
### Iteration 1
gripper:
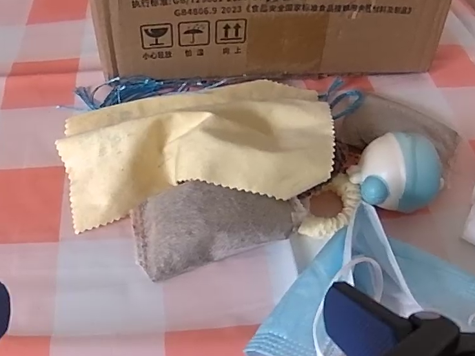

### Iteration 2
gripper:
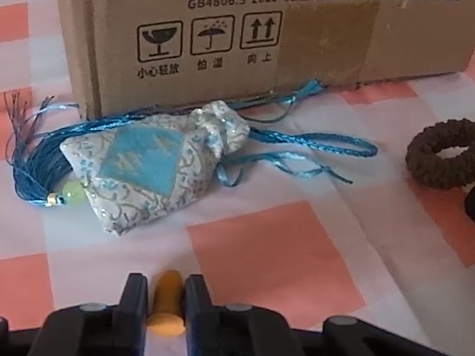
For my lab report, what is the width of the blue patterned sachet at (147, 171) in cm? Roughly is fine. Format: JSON {"value_cm": 4}
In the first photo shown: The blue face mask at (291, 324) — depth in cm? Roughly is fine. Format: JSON {"value_cm": 19}
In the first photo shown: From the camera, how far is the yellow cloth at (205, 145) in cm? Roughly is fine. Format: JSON {"value_cm": 25}
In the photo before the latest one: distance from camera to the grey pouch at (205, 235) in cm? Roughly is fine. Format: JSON {"value_cm": 24}
